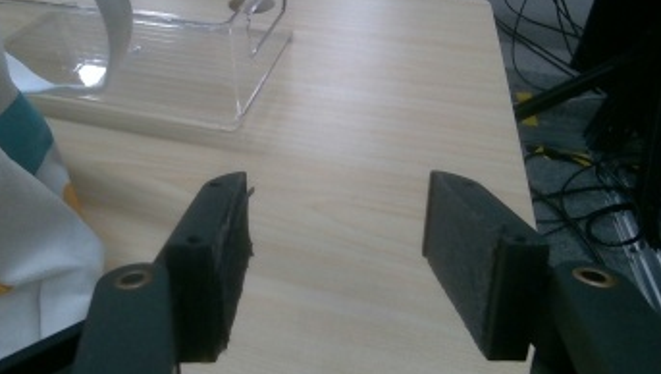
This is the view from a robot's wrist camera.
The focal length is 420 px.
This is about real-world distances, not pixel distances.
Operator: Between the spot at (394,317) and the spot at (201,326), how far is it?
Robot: 15.2 cm
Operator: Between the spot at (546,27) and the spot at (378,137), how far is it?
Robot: 187.2 cm
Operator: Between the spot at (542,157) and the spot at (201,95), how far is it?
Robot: 121.6 cm
